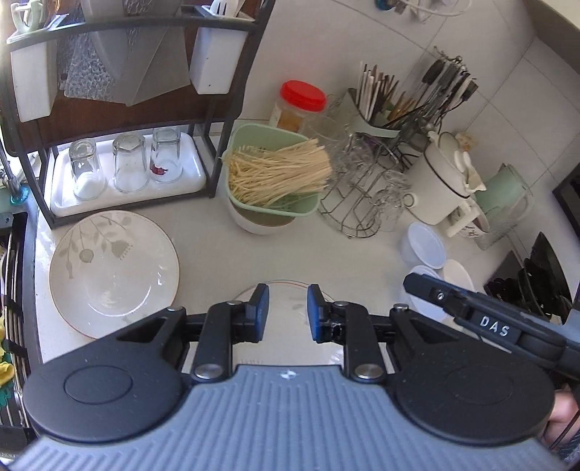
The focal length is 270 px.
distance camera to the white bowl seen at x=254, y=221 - 374 mm.
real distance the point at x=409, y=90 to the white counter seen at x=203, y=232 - 663 mm.
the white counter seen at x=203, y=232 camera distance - 411 mm.
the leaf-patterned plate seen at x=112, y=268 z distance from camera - 315 mm.
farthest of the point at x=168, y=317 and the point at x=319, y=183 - The point at x=319, y=183.
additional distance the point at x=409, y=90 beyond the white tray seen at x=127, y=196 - 293 mm.
